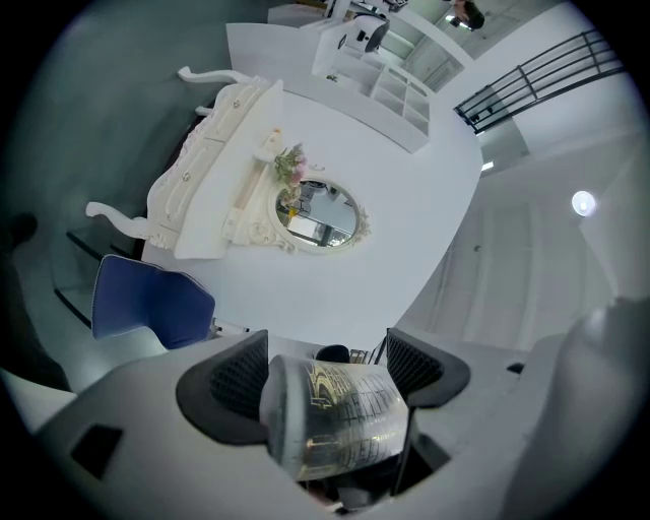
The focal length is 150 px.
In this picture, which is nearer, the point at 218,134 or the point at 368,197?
the point at 218,134

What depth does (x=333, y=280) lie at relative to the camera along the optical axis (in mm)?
1020

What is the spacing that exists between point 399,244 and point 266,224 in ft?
3.276

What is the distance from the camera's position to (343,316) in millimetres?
1050

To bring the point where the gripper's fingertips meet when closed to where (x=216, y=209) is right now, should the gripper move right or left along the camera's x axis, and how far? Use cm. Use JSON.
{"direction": "left", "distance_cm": 50.7}

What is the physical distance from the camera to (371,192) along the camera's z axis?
3.592 ft

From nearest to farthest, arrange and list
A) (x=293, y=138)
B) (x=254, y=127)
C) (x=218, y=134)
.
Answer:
(x=218, y=134), (x=254, y=127), (x=293, y=138)

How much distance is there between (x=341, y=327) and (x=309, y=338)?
9.65 inches

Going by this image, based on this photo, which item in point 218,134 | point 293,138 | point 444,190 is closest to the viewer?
point 218,134

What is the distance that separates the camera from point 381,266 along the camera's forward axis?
112.1 cm

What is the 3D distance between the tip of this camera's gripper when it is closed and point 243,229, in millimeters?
843

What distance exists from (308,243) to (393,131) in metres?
1.281

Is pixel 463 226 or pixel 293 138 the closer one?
pixel 293 138

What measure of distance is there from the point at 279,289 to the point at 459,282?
5.127 metres

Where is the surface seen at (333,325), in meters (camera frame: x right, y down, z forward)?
(0.049, 0.485, 1.035)

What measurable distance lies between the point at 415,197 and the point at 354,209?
0.671 m

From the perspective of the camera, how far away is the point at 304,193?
3.340 feet

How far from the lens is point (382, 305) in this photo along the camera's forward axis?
3.727 feet

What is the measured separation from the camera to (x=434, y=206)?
51.18 inches

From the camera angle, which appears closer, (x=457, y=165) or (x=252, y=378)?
(x=252, y=378)

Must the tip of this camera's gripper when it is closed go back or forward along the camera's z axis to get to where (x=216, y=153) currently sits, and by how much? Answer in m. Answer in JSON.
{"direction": "forward", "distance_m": 0.341}

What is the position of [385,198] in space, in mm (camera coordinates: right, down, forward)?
(465, -468, 1131)

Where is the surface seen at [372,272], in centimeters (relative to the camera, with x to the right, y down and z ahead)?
(33.4, 11.3, 109.9)

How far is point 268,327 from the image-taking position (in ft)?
3.011

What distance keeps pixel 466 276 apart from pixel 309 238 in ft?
16.456

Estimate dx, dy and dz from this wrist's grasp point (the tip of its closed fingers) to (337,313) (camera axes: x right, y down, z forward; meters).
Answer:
(0.069, 0.340, 0.927)

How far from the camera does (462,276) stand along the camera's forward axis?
144.92 inches
